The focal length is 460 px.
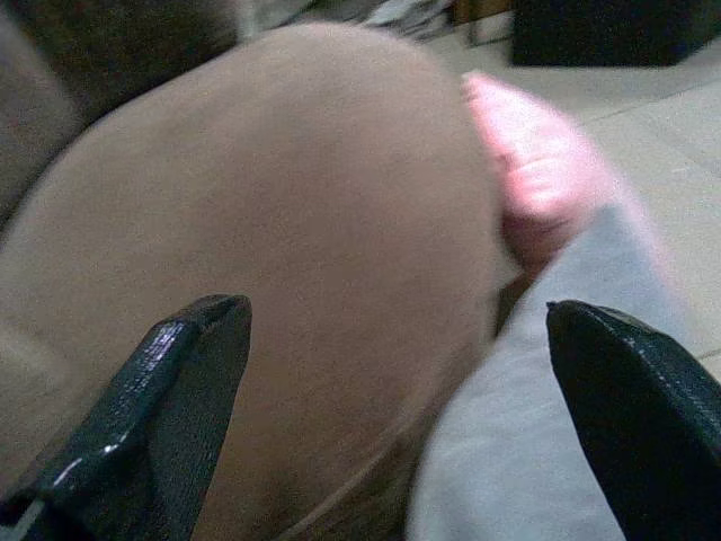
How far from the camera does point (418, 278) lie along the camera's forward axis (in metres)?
0.306

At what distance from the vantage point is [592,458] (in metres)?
0.087

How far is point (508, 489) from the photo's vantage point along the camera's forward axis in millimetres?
204

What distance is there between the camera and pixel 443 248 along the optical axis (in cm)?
32.3

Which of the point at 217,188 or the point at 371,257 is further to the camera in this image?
the point at 217,188

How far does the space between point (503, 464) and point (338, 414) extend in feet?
0.314

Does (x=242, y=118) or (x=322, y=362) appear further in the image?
(x=242, y=118)

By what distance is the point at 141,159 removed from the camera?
1.513 ft

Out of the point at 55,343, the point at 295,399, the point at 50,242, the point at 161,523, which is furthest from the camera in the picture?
the point at 50,242

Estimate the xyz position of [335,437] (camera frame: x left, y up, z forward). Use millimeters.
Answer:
(16, -94, 263)

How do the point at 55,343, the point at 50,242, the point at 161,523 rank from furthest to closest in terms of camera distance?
the point at 50,242, the point at 55,343, the point at 161,523

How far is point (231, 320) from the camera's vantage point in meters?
0.092

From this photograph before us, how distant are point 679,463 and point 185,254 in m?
0.331

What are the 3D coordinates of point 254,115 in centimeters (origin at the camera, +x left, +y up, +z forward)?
(10.5, 15.0, 44.1)

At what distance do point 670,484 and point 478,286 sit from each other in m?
0.260

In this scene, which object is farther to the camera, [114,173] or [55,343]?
[114,173]

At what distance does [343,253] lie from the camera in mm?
313

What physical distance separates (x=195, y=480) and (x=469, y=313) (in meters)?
0.255

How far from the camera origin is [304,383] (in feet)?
0.887

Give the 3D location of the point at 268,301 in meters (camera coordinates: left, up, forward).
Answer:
(0.061, -0.019, 0.299)

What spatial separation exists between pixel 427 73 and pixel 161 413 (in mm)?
498

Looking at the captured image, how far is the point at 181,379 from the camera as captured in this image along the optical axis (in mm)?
69

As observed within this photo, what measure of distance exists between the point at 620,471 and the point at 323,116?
15.15 inches
